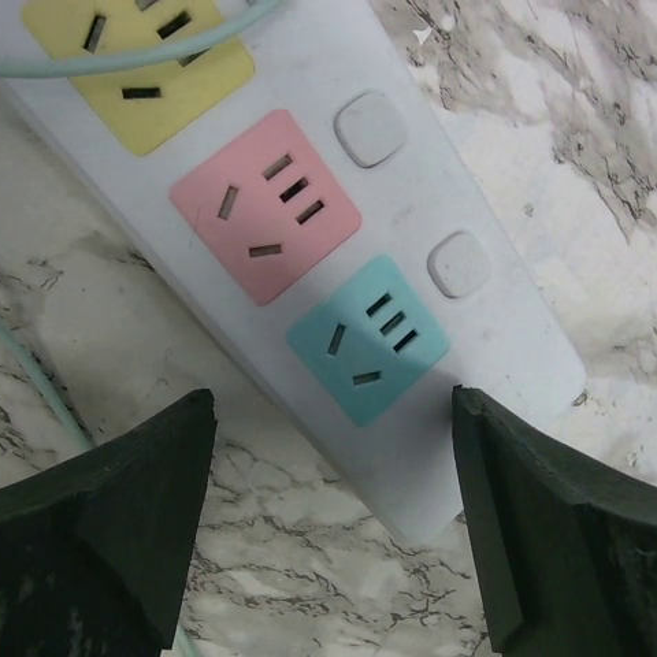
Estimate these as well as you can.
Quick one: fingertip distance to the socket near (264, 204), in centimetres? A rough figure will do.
approx 6 centimetres
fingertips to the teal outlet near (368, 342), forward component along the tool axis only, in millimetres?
Something like 5 millimetres.
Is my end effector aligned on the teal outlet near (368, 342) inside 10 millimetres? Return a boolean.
false
